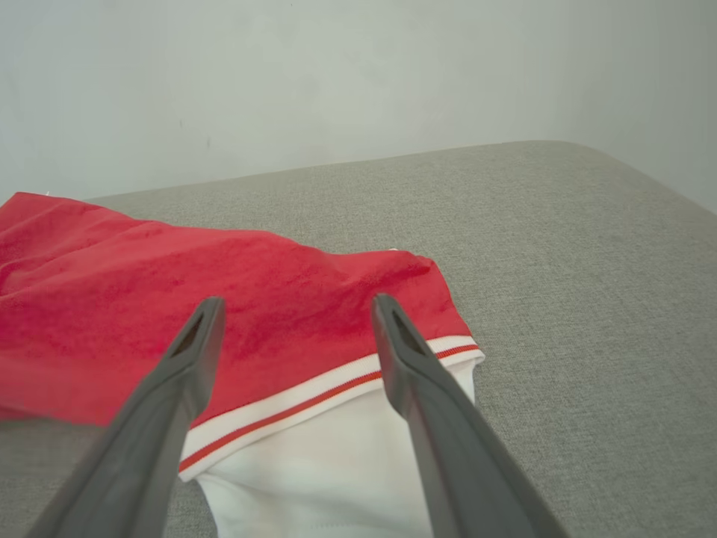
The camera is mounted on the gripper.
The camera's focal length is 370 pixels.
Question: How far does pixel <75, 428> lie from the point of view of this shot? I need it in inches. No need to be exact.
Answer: 7

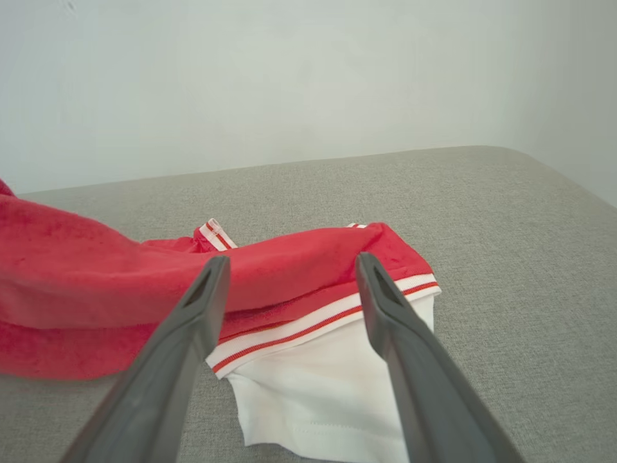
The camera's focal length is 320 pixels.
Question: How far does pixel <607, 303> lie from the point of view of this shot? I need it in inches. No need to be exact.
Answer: 9

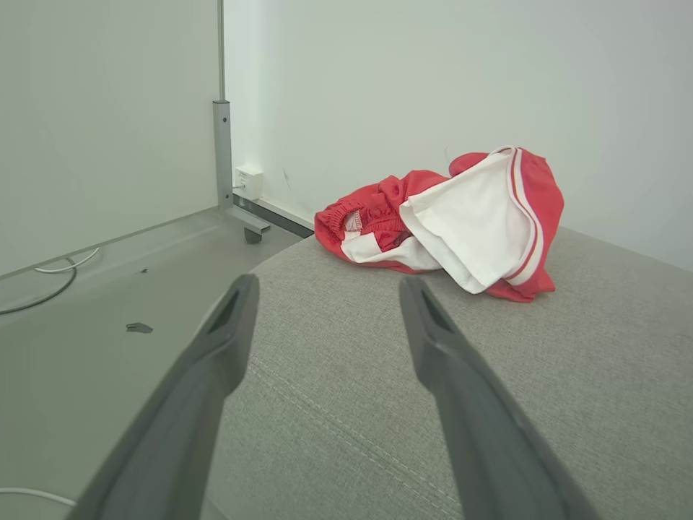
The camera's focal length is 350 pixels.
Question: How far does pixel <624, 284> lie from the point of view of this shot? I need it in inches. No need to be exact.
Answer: 15

